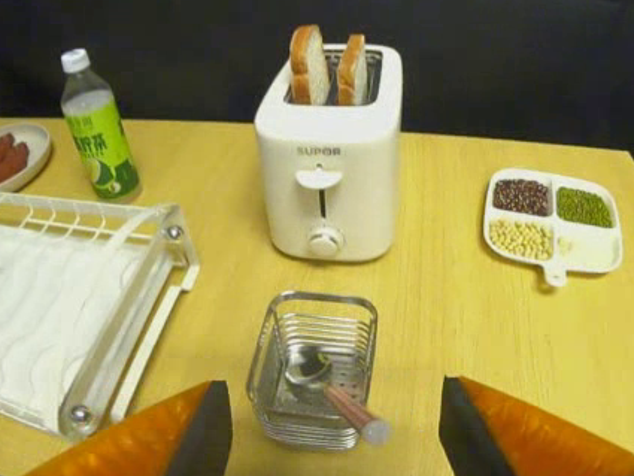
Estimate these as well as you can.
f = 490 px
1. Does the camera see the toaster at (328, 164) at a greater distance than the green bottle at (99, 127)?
no
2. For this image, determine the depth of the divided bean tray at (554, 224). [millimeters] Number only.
442
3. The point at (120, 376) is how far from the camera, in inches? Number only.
14.2
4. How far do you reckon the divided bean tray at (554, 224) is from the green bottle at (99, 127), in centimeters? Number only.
48.1
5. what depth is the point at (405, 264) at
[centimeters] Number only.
44.9
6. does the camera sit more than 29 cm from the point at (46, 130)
yes
